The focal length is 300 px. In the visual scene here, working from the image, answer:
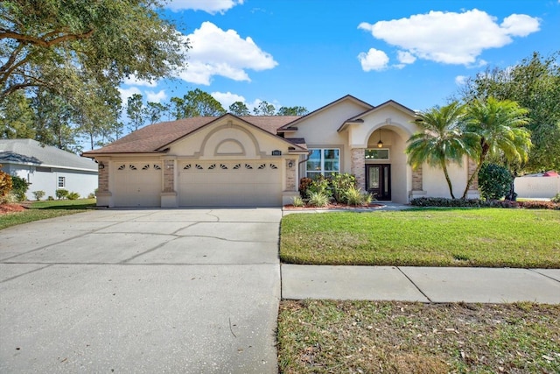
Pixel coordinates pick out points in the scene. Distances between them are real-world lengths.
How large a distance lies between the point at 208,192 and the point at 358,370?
44.2 ft

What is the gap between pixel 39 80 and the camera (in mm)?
14219

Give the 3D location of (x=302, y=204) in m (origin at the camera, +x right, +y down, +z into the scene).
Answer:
(1.04, 0.81, 14.00)

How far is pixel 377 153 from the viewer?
1791 cm

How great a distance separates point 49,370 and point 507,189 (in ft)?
62.2

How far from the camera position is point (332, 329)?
10.6ft

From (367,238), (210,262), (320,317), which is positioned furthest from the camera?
(367,238)

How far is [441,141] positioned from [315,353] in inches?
541

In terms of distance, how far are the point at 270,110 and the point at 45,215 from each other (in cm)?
4444

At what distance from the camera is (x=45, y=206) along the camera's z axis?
16.8m

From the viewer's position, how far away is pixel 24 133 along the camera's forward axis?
36.7 metres

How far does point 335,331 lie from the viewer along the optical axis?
3.21 m

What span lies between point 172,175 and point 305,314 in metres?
13.1

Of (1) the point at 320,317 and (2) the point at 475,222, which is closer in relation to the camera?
(1) the point at 320,317

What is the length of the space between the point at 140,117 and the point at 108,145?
32.9 meters

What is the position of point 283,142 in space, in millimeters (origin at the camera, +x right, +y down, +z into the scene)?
(194, -2201, 14828)

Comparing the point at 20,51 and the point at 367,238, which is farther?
the point at 20,51

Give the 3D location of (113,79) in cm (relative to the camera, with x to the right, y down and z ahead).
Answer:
(-707, -457, 1276)

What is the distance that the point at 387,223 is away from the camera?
8492 mm

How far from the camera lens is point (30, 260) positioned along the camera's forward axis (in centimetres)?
580

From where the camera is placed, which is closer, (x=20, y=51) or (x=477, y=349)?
(x=477, y=349)

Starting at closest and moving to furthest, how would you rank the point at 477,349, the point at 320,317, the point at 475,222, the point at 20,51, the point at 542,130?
the point at 477,349 → the point at 320,317 → the point at 475,222 → the point at 20,51 → the point at 542,130

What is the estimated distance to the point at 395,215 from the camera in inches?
394
